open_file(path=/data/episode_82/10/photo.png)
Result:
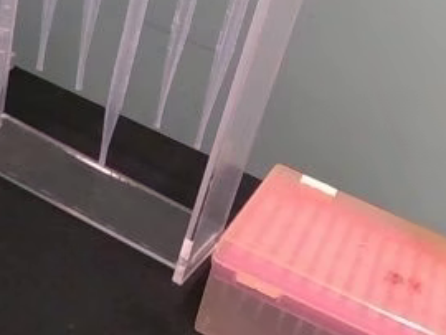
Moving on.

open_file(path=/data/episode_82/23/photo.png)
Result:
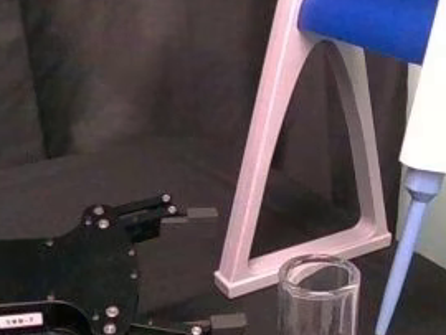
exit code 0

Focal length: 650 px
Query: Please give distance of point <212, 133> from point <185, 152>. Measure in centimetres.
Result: 8.3
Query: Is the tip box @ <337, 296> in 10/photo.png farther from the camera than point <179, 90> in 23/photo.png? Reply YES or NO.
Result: NO.
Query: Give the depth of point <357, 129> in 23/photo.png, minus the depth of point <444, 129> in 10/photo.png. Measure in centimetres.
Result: -16.7
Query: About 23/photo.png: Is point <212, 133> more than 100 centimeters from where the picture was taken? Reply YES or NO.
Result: NO.
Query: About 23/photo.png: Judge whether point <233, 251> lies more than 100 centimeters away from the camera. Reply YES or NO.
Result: NO.
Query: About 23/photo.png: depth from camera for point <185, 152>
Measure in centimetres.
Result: 78.4
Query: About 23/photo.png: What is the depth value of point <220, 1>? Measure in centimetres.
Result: 79.4
